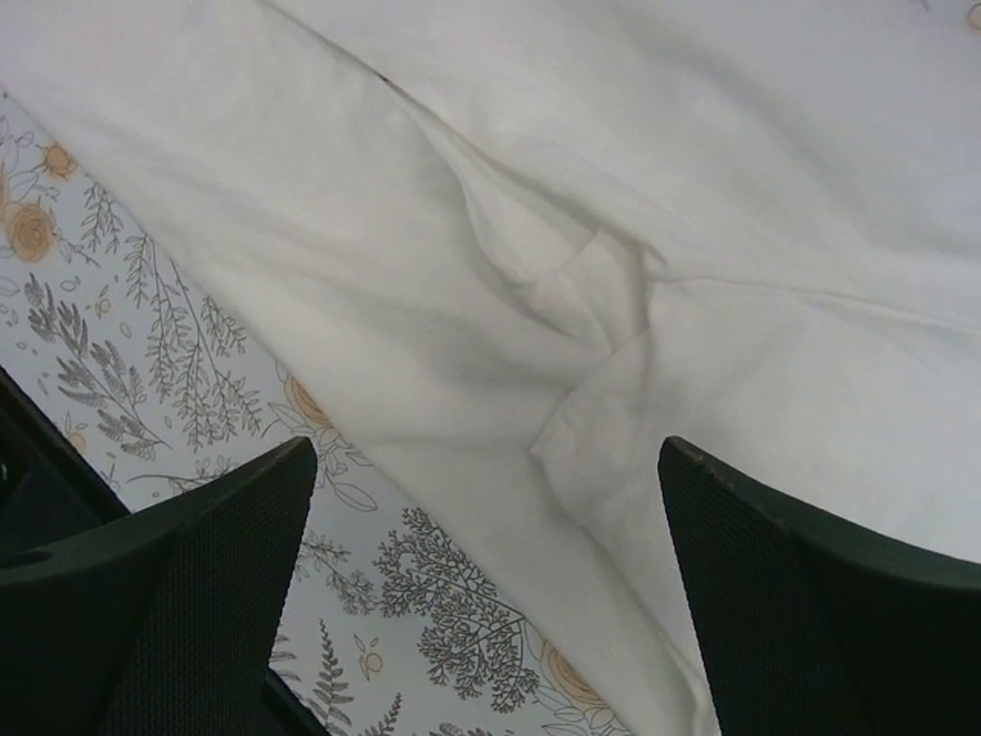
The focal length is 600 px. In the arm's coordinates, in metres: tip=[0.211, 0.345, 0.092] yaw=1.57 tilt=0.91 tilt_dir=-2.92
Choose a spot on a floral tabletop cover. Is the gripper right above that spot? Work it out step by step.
Floral tabletop cover: at (400, 643)
Spot straight below the gripper: (543, 429)
Offset right in the picture ≈ -0.058 m
Offset up in the picture ≈ -0.087 m
Picture right, in the arm's axes = (cos(yaw), sin(yaw)) = (cos(1.57), sin(1.57)) = (0.001, 1.000)
Picture up, in the arm's axes = (-sin(yaw), cos(yaw)) = (-1.000, 0.001)
Move = offset right * picture right + offset up * picture up = -0.058 * (0.001, 1.000) + (-0.087) * (-1.000, 0.001) = (0.087, -0.058) m
Goal = tip + move = (0.211, 0.345) + (0.087, -0.058) = (0.298, 0.287) m
Length of the move = sqrt(0.087^2 + (-0.058)^2) = 0.105 m
Lined up (within 0.02 m)? 0.105 >= 0.02, so no
